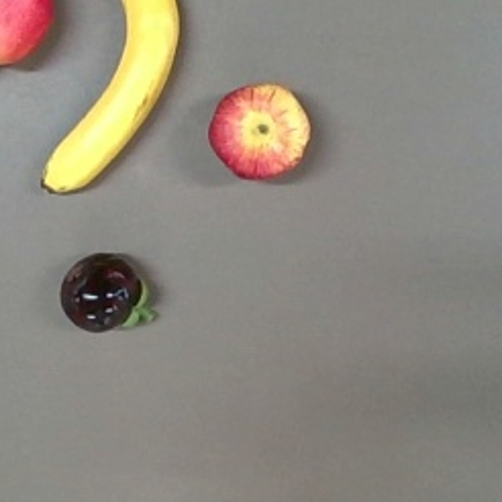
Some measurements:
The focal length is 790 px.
**To head to the small dark fruit near (101, 294), should the banana near (129, 98) move down or up in the image?**
down

**Is the small dark fruit near (101, 294) less broad than 6 inches?**
yes

**what sideways direction should the banana near (129, 98) move in to be centred in the image horizontally?**
right

